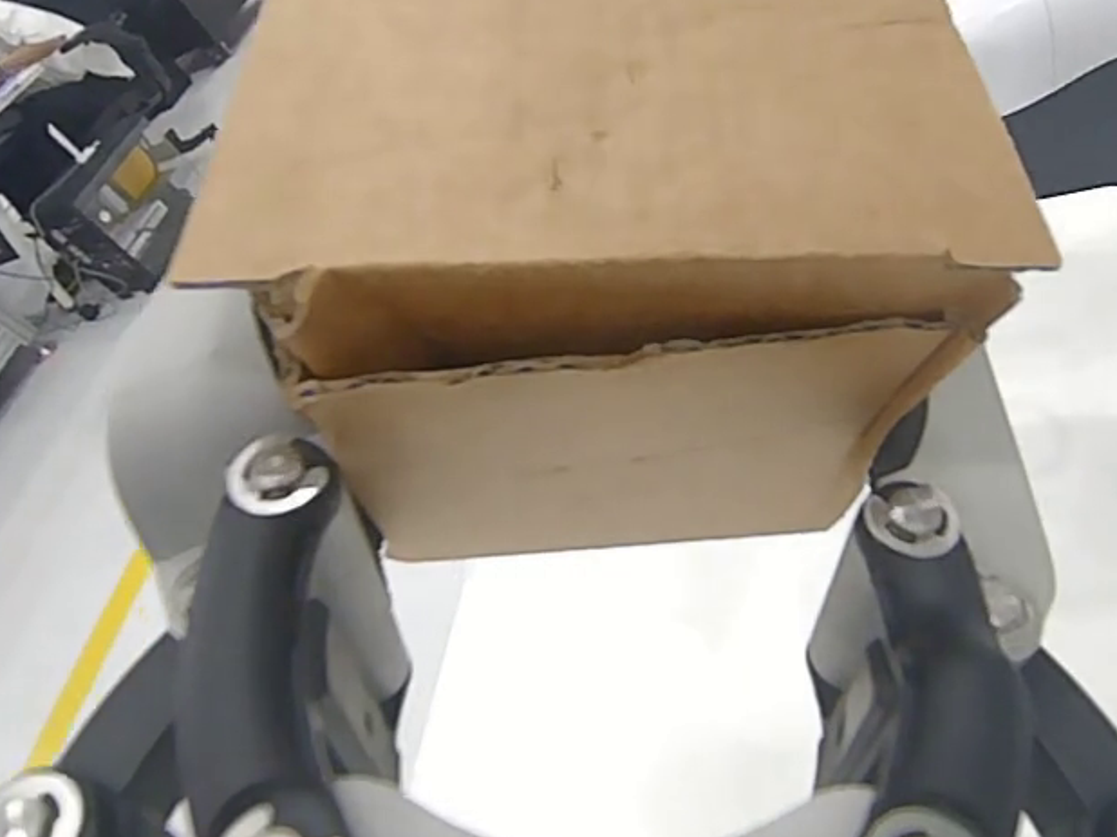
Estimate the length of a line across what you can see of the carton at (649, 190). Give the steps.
Real size: about 8.3 cm
Edge pixels: (195, 204), (1026, 179)
Size in the image = sqrt((1026 - 195)^2 + (204 - 179)^2) = 831 px
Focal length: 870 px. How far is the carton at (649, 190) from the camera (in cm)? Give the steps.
Depth = focal length * real size / size in the image = 870 * 8.3 / 831 = 8.7 cm
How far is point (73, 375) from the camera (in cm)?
283.3
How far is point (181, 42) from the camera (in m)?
4.245
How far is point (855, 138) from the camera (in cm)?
8.8
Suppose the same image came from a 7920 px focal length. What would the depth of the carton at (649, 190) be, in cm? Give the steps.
Depth = focal length * real size / size in the image = 7920 * 8.3 / 831 = 79.1 cm
